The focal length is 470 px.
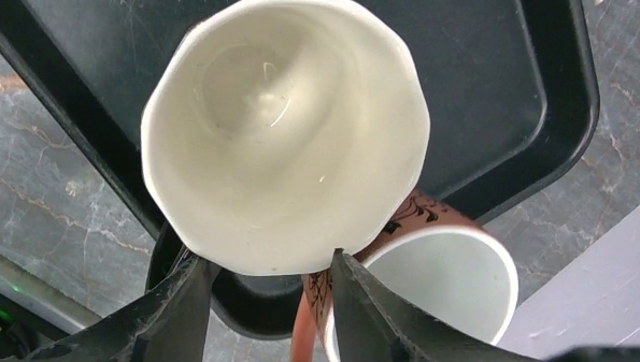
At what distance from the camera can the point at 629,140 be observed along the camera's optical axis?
0.320 meters

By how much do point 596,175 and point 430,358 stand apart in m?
0.305

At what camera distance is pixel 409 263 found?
21.1cm

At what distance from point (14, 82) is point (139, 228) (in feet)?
0.302

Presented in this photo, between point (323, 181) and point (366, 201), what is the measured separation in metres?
0.019

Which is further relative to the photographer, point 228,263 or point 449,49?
point 449,49

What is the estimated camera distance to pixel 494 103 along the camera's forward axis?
11.03 inches

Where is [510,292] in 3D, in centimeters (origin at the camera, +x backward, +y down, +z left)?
(-19.0, 4.5, -7.5)

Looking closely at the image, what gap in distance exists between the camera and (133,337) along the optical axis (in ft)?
0.250

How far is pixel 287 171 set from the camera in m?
0.172

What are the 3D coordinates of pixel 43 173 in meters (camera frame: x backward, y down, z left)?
(-0.220, -0.004, 0.138)

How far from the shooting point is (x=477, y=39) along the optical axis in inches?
10.35

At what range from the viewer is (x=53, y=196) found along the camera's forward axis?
0.224m

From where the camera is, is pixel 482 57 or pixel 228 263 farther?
pixel 482 57

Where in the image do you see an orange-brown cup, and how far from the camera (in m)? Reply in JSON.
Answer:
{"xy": [440, 274], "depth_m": 0.208}

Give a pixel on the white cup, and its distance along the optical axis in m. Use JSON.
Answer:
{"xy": [284, 134], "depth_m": 0.177}

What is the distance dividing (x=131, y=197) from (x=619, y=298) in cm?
35.2

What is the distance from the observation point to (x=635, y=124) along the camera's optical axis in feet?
1.038

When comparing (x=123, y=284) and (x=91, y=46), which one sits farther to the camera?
(x=123, y=284)
